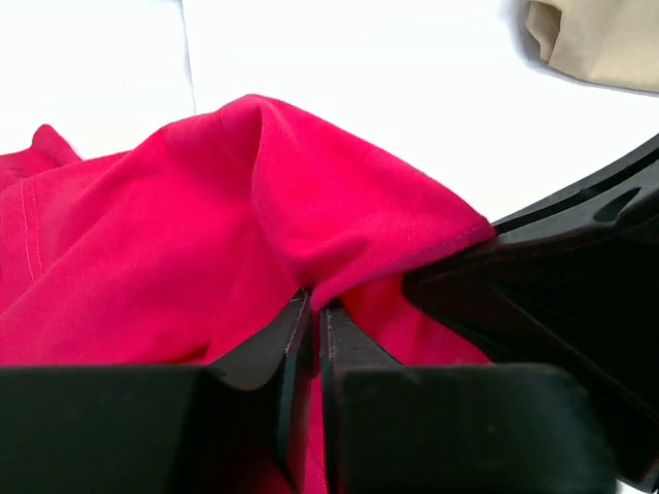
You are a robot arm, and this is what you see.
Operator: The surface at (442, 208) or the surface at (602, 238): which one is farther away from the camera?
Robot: The surface at (442, 208).
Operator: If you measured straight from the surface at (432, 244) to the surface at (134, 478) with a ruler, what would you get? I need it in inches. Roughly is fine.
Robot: About 4 inches.
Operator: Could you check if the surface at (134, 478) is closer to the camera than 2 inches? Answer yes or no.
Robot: Yes.
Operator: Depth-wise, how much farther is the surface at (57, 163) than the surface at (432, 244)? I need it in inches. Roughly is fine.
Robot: About 6 inches.
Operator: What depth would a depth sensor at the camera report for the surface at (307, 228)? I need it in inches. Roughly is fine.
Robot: About 5 inches.
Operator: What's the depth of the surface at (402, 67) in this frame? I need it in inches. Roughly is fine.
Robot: About 12 inches.
